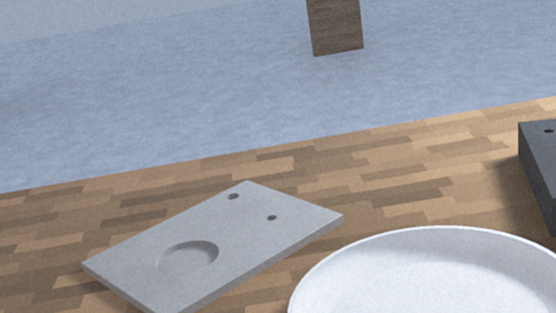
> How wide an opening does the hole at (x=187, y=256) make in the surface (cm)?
5.4
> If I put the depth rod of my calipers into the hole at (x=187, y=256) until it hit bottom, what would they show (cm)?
0.6
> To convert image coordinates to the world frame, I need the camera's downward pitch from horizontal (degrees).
22
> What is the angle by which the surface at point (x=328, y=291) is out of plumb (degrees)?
64
